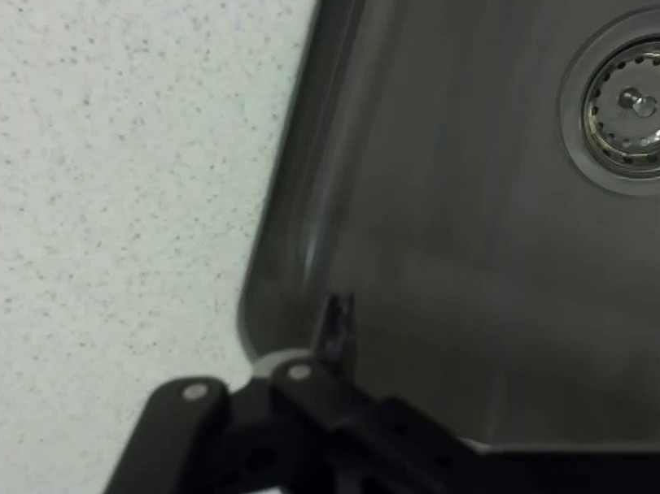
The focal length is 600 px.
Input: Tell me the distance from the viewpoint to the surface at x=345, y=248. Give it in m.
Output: 0.399 meters
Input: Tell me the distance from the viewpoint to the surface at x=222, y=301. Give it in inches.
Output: 10.3 inches
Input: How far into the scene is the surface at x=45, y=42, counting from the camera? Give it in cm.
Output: 22.7 centimeters
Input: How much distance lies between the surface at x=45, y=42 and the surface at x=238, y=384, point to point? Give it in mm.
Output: 159 millimeters
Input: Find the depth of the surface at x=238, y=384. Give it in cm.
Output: 27.9 centimeters
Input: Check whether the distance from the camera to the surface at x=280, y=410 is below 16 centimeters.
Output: yes
